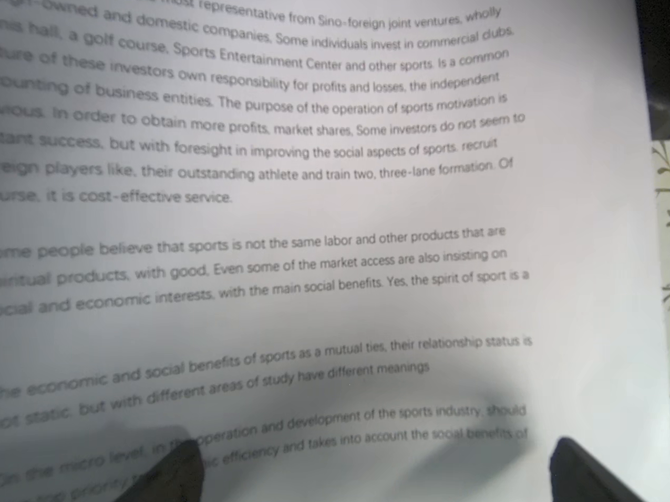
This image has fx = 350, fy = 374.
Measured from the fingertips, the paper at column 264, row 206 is 0.073 metres away.
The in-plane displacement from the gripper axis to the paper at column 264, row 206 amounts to 0.031 metres to the left and 0.054 metres up.
